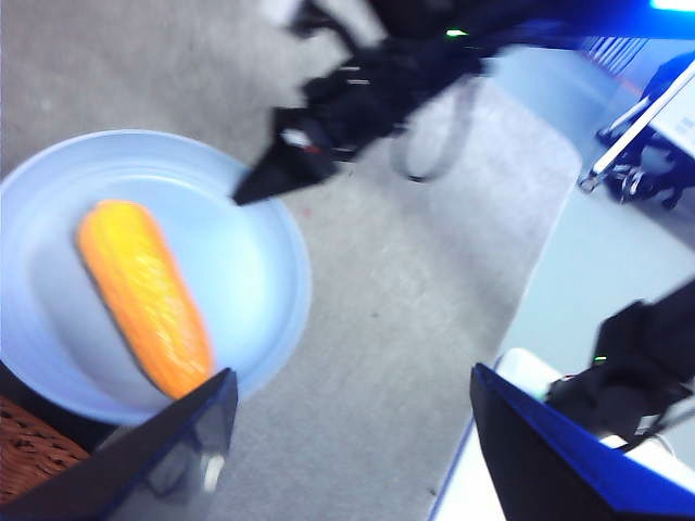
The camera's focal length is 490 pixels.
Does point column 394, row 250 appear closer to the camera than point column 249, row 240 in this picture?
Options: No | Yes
No
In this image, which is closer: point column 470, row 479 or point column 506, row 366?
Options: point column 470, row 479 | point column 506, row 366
point column 470, row 479
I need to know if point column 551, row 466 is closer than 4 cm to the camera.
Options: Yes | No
No
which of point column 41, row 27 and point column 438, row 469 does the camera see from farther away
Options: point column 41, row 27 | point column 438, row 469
point column 41, row 27
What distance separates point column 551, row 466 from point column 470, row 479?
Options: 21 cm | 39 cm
39 cm
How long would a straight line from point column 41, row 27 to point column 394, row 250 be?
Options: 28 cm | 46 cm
46 cm
